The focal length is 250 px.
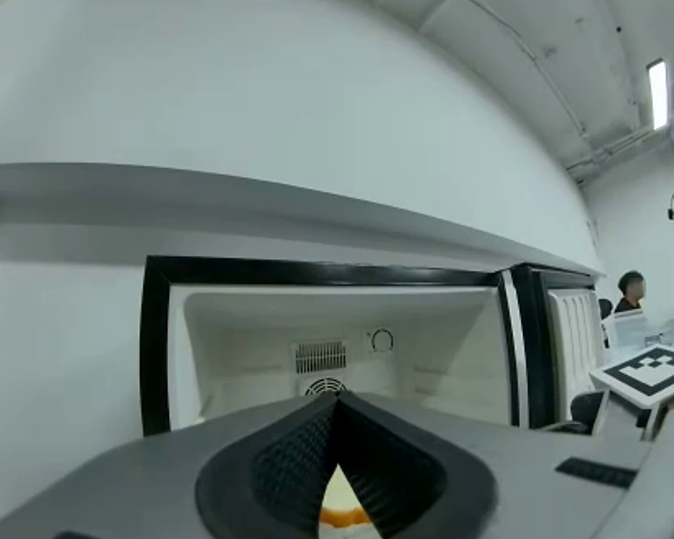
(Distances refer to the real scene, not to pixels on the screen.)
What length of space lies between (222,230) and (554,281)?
2.082 feet

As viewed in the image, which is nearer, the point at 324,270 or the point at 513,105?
the point at 324,270

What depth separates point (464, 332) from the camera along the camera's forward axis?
0.336m

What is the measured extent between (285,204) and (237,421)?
20.72 inches

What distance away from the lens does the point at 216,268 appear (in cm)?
17.9

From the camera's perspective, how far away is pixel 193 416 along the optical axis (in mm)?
173

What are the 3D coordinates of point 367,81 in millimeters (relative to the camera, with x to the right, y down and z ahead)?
(105, -636, 721)

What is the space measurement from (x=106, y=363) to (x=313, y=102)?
0.753 meters

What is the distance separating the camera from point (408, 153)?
2.279 feet

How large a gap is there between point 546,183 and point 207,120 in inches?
86.22

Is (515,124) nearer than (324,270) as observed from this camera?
No

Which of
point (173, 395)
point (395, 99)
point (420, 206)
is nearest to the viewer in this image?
point (173, 395)

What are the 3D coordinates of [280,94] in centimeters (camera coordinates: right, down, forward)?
(-13.6, -42.9, 52.5)

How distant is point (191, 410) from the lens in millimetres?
171

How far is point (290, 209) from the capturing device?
57.8 centimetres

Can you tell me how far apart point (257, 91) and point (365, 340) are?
602 mm

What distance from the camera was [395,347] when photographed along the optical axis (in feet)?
1.474

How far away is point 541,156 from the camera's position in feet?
5.666

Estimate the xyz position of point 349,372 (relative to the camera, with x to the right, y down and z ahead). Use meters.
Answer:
(0.022, 0.176, 0.404)

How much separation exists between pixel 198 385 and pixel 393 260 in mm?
658

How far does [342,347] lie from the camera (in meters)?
0.413

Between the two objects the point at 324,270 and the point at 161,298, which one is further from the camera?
the point at 324,270

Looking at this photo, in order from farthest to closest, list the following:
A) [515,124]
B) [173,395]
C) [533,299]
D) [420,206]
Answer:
[515,124], [420,206], [533,299], [173,395]
